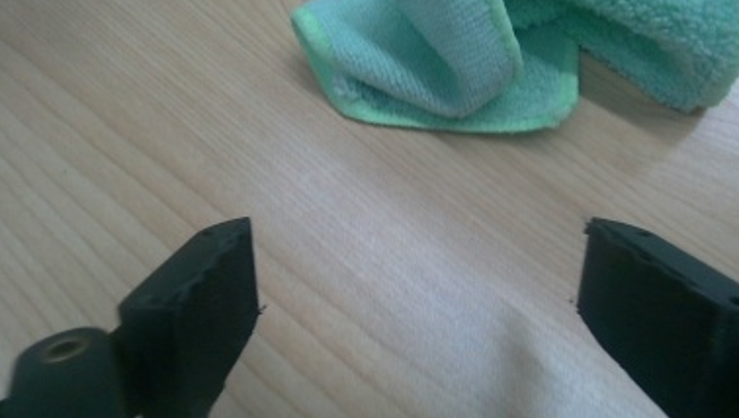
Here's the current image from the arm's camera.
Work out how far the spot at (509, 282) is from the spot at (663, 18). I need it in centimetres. 10.0 cm
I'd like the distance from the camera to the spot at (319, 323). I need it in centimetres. 13.5 cm
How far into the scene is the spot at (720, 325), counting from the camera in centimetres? 6.1 cm
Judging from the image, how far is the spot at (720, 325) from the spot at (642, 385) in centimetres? 2.2 cm
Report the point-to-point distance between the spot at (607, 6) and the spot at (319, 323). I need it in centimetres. 14.8 cm
